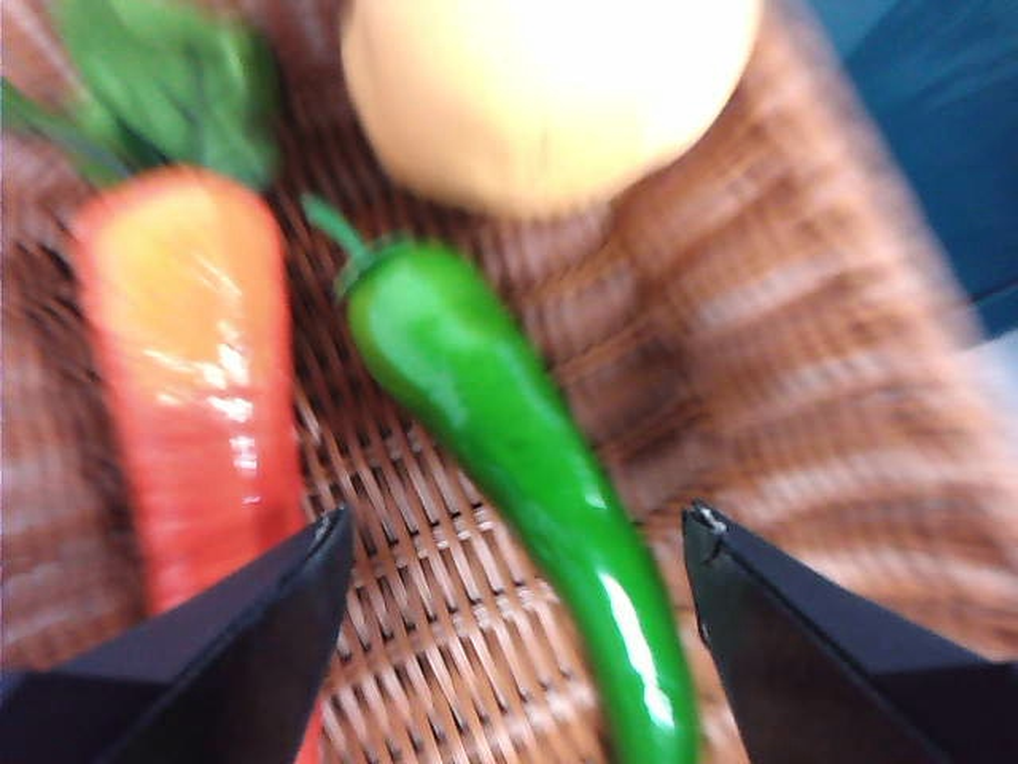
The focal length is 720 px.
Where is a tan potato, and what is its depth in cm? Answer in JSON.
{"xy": [547, 86], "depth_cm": 14.0}
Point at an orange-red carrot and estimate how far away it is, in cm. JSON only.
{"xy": [188, 374], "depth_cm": 15.3}
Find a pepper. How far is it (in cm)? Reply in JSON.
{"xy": [505, 454], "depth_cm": 15.8}
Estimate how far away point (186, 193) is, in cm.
15.6
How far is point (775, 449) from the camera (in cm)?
17.5
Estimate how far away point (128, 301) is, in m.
0.150
